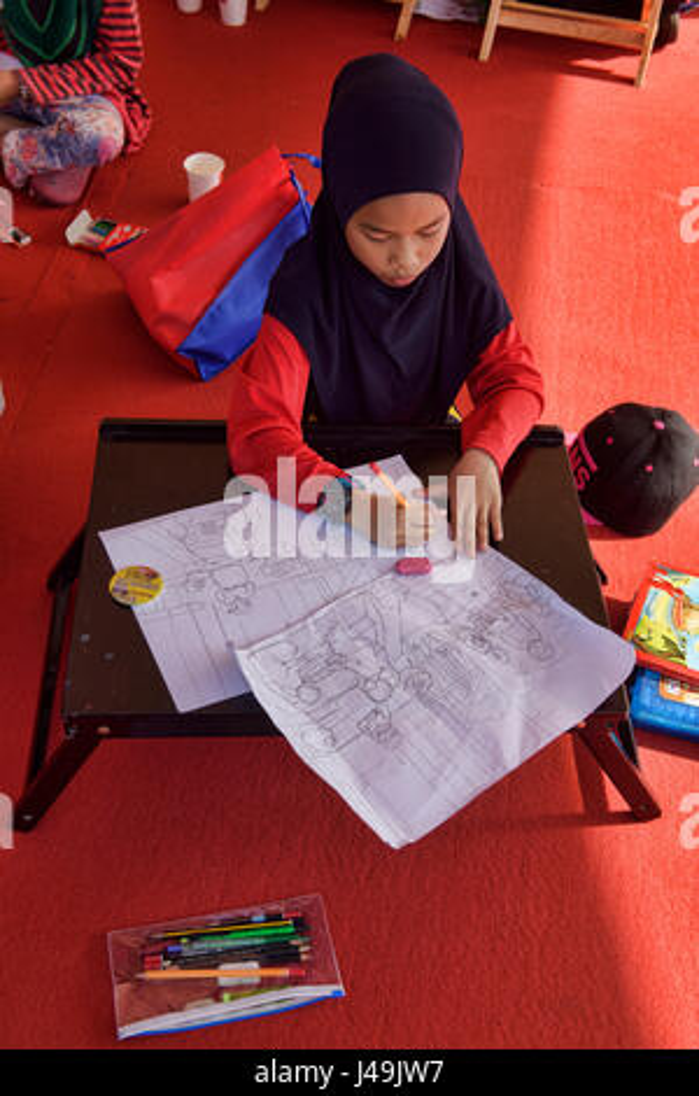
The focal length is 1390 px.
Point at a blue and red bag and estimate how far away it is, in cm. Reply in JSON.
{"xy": [215, 264], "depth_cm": 208.4}
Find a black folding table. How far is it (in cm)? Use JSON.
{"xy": [201, 476], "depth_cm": 147.9}
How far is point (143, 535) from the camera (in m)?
1.414
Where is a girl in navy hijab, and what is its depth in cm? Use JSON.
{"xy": [387, 306], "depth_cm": 150.9}
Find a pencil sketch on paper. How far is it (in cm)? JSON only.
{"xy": [434, 686], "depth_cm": 132.5}
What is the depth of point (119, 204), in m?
2.542
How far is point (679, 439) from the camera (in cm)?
191.7
